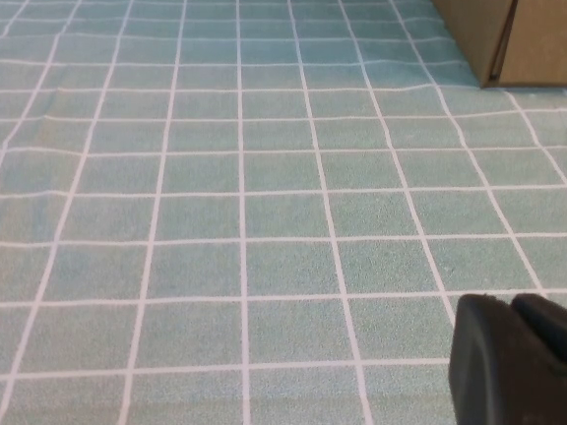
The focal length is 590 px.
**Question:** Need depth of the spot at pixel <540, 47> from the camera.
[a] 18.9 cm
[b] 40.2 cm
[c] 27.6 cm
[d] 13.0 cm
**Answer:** [b]

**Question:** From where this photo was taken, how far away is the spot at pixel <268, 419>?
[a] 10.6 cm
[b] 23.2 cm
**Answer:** [b]

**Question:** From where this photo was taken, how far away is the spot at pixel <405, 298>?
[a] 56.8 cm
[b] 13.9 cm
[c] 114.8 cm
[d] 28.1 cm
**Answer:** [d]

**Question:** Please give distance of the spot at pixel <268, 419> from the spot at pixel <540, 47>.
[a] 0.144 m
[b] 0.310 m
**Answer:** [b]

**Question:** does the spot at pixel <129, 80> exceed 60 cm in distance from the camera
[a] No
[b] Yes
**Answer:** [a]

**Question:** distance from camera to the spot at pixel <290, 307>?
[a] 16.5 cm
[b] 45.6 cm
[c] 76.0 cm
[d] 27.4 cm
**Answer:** [d]

